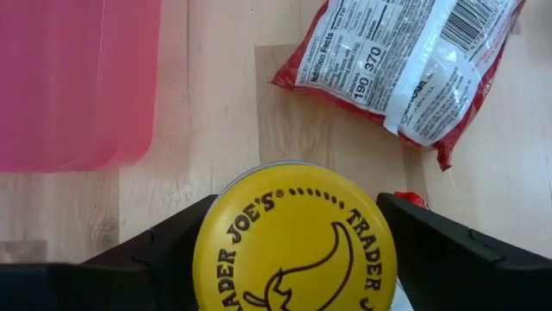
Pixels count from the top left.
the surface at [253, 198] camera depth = 2.8 inches
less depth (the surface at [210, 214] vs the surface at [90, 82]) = The surface at [210, 214]
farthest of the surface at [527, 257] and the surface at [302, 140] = The surface at [302, 140]
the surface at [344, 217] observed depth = 2.8 inches
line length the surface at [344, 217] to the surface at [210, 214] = 1.4 inches
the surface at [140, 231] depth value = 6.6 inches
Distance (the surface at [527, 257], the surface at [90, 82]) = 8.8 inches
